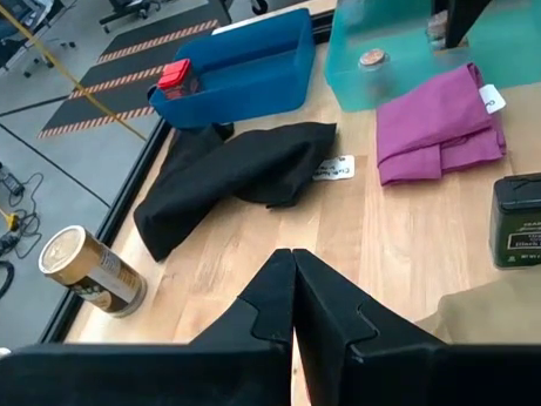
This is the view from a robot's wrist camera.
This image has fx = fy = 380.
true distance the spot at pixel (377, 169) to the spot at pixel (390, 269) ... 129 mm.
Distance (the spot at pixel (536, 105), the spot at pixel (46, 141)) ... 3364 mm.
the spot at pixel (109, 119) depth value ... 2802 mm.
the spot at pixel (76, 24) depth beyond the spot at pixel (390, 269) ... 4529 mm.
